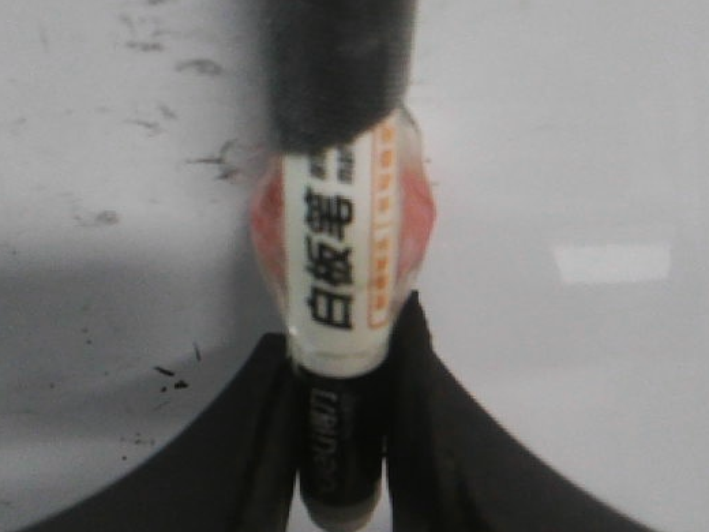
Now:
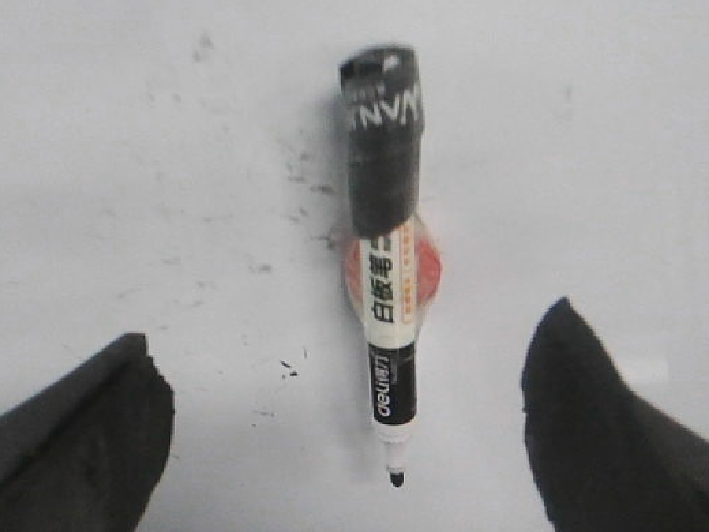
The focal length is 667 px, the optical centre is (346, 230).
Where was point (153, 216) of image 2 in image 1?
out of view
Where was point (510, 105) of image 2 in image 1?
out of view
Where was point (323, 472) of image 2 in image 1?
hidden
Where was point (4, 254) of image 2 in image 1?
out of view
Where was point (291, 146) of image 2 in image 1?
out of view
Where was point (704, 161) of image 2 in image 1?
out of view
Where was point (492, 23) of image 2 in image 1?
out of view
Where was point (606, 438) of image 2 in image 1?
on the gripper
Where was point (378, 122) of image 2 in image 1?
out of view
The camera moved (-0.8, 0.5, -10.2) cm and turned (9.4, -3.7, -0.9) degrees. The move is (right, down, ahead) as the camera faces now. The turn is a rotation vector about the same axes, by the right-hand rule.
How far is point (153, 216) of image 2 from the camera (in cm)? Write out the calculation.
Same point in image 1: out of view, so can't triangulate
Depth by eye ~ 21.8 cm
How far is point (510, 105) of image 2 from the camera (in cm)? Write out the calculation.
Same point in image 1: out of view, so can't triangulate
Depth by eye ~ 20.0 cm
